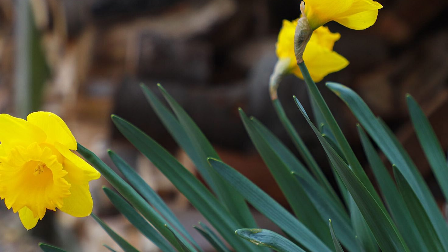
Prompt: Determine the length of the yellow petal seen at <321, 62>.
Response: 40 millimetres

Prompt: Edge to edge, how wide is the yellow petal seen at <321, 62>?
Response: 24 millimetres

